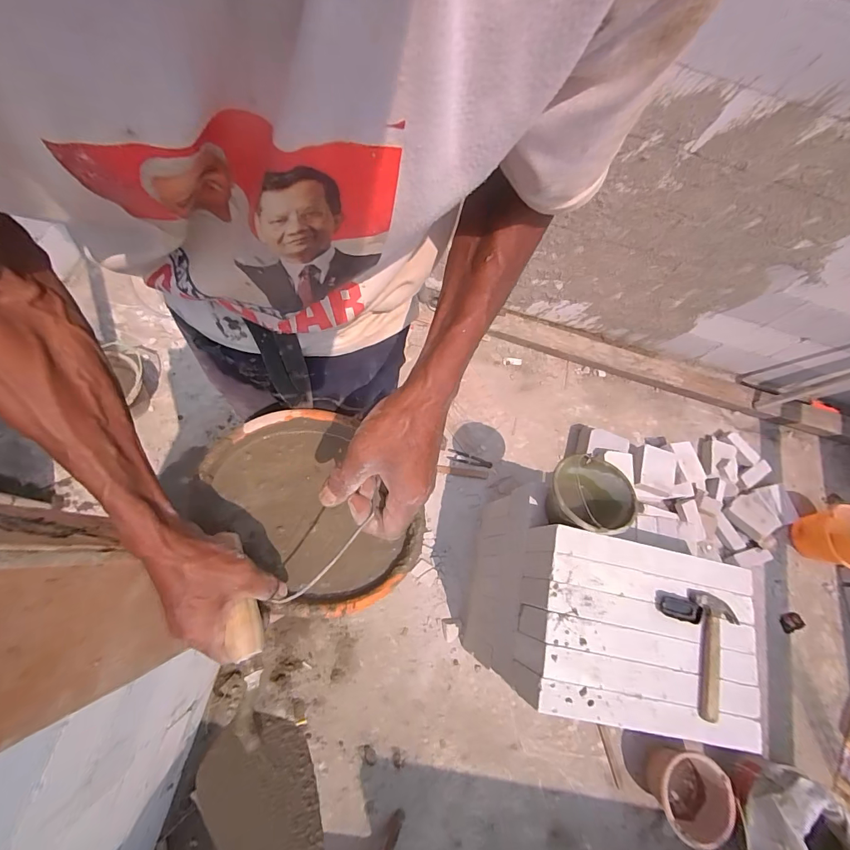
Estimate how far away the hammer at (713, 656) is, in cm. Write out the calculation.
Edges: (705, 592), (716, 723)
Physical size parallel to the image plane ~ 33.3 cm
Size in pixels = sqrt((716 - 705)**2 + (723 - 592)**2) = 131 px
Focal length ~ 410 px
Distance from the camera = focal length * physical size / size in pixels = 410 * 33.3 / 131 = 104.2 cm
